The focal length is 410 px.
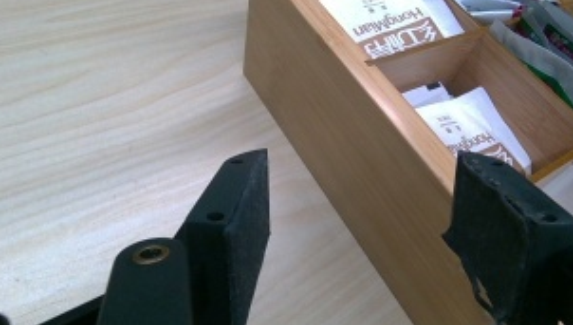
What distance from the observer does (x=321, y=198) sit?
0.21 meters

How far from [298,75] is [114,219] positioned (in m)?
0.10

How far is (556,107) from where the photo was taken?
0.17 meters

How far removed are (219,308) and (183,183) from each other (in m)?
0.13

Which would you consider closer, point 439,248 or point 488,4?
point 439,248

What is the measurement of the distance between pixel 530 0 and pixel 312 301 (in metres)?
0.18

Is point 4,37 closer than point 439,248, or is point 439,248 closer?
point 439,248

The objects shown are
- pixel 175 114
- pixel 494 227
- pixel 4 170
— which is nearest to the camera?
pixel 494 227

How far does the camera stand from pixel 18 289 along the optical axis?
0.17 metres

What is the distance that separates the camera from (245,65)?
0.24 m

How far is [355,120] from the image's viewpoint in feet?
0.54

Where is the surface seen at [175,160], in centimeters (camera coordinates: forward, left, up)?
(21.0, 5.4, 0.1)

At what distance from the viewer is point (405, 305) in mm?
176

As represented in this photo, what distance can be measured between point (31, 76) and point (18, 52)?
2.1cm

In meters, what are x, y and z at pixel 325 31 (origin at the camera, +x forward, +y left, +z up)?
(0.166, -0.016, 0.053)

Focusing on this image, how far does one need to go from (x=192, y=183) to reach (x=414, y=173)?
0.11 metres

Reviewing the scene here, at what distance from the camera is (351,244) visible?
19.5 cm

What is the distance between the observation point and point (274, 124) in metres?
0.23

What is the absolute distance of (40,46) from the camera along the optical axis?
24.1 centimetres

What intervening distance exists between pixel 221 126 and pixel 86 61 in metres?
0.09

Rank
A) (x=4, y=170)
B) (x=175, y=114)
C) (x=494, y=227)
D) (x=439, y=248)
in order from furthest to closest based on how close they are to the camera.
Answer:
1. (x=175, y=114)
2. (x=4, y=170)
3. (x=439, y=248)
4. (x=494, y=227)

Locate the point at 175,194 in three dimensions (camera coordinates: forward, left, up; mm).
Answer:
(199, 51, -15)

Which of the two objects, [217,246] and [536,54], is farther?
[536,54]
